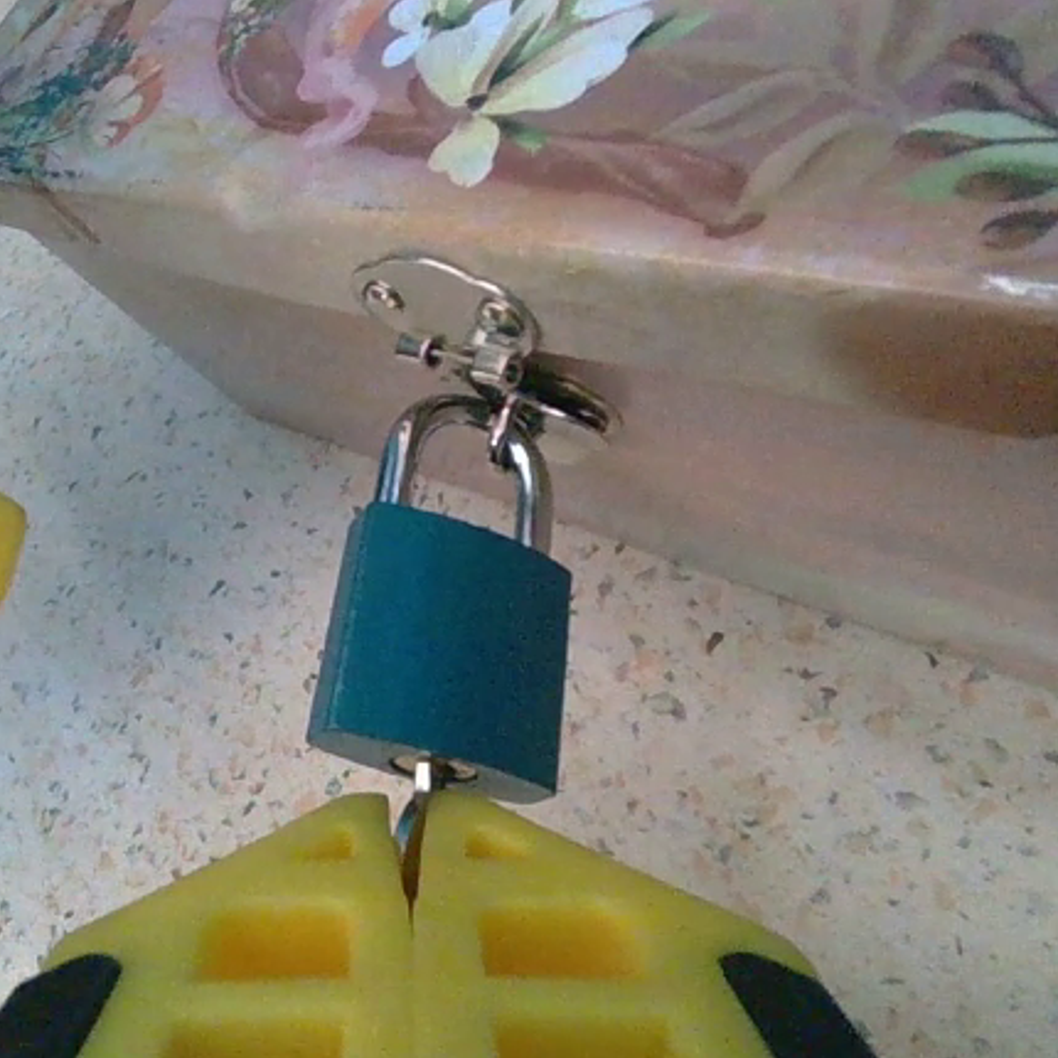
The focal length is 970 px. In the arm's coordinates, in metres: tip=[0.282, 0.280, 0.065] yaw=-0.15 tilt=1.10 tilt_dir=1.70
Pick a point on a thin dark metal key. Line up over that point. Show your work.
Thin dark metal key: at (414, 798)
Spot straight below the gripper: (608, 927)
Gap right in the image ≈ 0.003 m
Gap up in the image ≈ 0.003 m
Image right, in the arm's axes = (cos(yaw), sin(yaw)) = (cos(-0.15), sin(-0.15)) = (0.989, -0.149)
Image up, in the arm's axes = (-sin(yaw), cos(yaw)) = (0.149, 0.989)
Move = gap right × image right + gap up × image up = 0.003 × (0.989, -0.149) + 0.003 × (0.149, 0.989) = (0.003, 0.003) m
Target = tip + move = (0.282, 0.280) + (0.003, 0.003) = (0.285, 0.283) m
Length of the move = √(0.003² + 0.003²) = 0.004 m
Lined up already (within 0.02 m)? 0.004 < 0.02, so yes
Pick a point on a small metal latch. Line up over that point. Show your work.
Small metal latch: at (461, 340)
Spot straight below the gripper: (608, 927)
Gap right in the image ≈ 0.014 m (as if seen from straight overhead; perspective puts the point's pixel left of the landing spot)
Gap up in the image ≈ 0.048 m
Image right, in the arm's axes = (cos(yaw), sin(yaw)) = (cos(-0.15), sin(-0.15)) = (0.989, -0.149)
Image up, in the arm's axes = (-sin(yaw), cos(yaw)) = (0.149, 0.989)
Move = gap right × image right + gap up × image up = 0.014 × (0.989, -0.149) + 0.048 × (0.149, 0.989) = (0.021, 0.045) m
Target = tip + move = (0.282, 0.280) + (0.021, 0.045) = (0.303, 0.325) m
Length of the move = √(0.021² + 0.045²) = 0.050 m
Lined up already (within 0.02 m)? 0.050 ≥ 0.02, so no
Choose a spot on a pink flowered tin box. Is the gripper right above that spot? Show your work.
Pink flowered tin box: at (719, 89)
Spot straight below the gripper: (608, 927)
Gap right in the image ≈ 0.045 m
Gap up in the image ≈ 0.050 m
Image right, in the arm's axes = (cos(yaw), sin(yaw)) = (cos(-0.15), sin(-0.15)) = (0.989, -0.149)
Image up, in the arm's axes = (-sin(yaw), cos(yaw)) = (0.149, 0.989)
Move = gap right × image right + gap up × image up = 0.045 × (0.989, -0.149) + 0.050 × (0.149, 0.989) = (0.052, 0.043) m
Target = tip + move = (0.282, 0.280) + (0.052, 0.043) = (0.334, 0.323) m
Length of the move = √(0.052² + 0.043²) = 0.067 m
Lined up (within 0.02 m)? 0.067 ≥ 0.02, so no
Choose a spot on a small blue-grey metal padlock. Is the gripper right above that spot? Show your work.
Small blue-grey metal padlock: at (441, 655)
Spot straight below the gripper: (608, 927)
Gap right in the image ≈ 0.008 m (as if seen from straight overhead; perspective puts the point's pixel left of the landing spot)
Gap up in the image ≈ 0.015 m
Image right, in the arm's axes = (cos(yaw), sin(yaw)) = (cos(-0.15), sin(-0.15)) = (0.989, -0.149)
Image up, in the arm's axes = (-sin(yaw), cos(yaw)) = (0.149, 0.989)
Move = gap right × image right + gap up × image up = 0.008 × (0.989, -0.149) + 0.015 × (0.149, 0.989) = (0.010, 0.014) m
Target = tip + move = (0.282, 0.280) + (0.010, 0.014) = (0.292, 0.294) m
Length of the move = √(0.010² + 0.014²) = 0.017 m
Lined up (within 0.02 m)? 0.017 < 0.02, so yes
